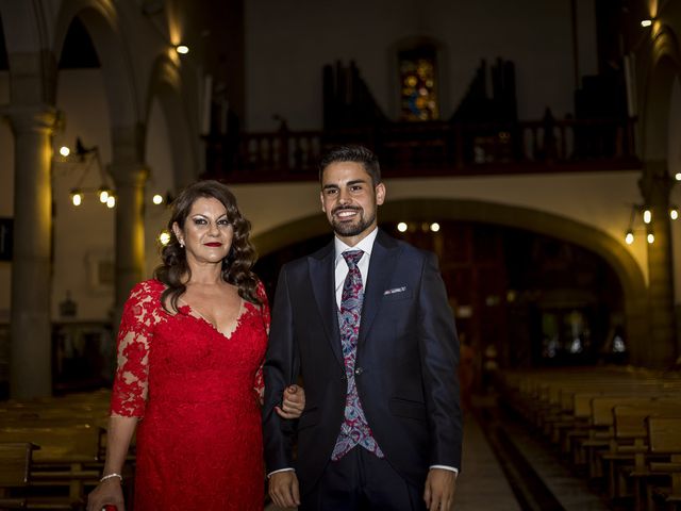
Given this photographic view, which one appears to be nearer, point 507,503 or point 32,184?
point 507,503

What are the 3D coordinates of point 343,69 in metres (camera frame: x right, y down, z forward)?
(0.06, -3.91, 17.61)

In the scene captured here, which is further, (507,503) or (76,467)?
(507,503)

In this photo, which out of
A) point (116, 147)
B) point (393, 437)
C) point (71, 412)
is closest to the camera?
point (393, 437)

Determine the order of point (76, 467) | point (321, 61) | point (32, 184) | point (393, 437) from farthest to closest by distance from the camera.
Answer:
point (321, 61) → point (32, 184) → point (76, 467) → point (393, 437)

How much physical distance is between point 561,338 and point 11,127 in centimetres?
1473

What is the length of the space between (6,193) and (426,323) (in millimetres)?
13125

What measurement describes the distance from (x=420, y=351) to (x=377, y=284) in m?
0.26

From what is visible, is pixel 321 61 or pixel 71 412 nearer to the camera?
pixel 71 412

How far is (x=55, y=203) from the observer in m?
15.0

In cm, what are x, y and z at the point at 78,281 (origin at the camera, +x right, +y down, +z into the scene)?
(-466, 46, 1488)

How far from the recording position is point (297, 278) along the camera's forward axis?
282 centimetres

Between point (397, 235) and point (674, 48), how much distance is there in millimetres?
8178

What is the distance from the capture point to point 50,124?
848 centimetres

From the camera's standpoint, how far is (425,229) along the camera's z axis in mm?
18703

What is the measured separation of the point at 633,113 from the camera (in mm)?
14234

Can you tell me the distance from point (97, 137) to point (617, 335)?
1216 centimetres

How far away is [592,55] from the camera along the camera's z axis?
17844 millimetres

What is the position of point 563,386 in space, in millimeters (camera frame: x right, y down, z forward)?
(2158, 1272, 8102)

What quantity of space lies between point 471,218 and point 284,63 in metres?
6.24

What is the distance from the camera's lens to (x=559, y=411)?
8227mm

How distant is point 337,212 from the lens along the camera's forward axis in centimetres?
268

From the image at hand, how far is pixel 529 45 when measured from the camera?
59.7 feet
